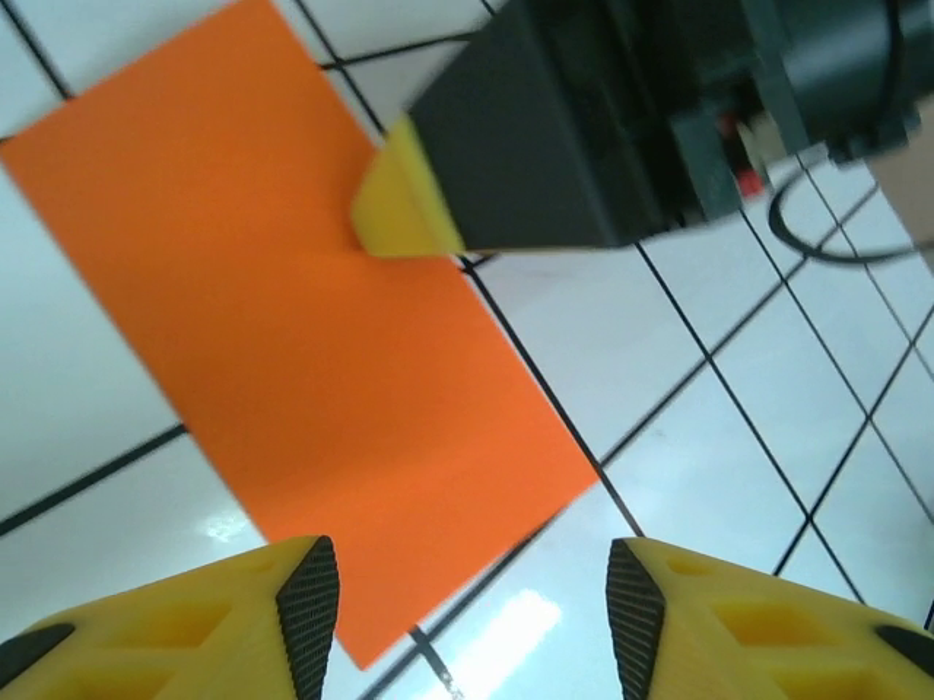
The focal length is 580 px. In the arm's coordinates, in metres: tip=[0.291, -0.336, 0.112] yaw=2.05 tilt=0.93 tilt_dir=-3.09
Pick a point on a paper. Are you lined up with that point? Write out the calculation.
Paper: pixel (307, 365)
Going straight down, the gripper lands at: (308, 564)
Error right in the picture: about -0.007 m
Error up in the picture: about 0.063 m
Picture right, in the arm's axes = (cos(yaw), sin(yaw)) = (cos(2.05), sin(2.05)) = (-0.461, 0.887)
Picture up, in the arm's axes = (-sin(yaw), cos(yaw)) = (-0.887, -0.461)
Move = error right * picture right + error up * picture up = -0.007 * (-0.461, 0.887) + 0.063 * (-0.887, -0.461) = (-0.053, -0.035) m
New position = tip + move = (0.291, -0.336) + (-0.053, -0.035) = (0.238, -0.371) m
Length of the move = sqrt((-0.053)^2 + (-0.035)^2) = 0.064 m
Lined up (within 0.02 m)? 0.064 >= 0.02, so no
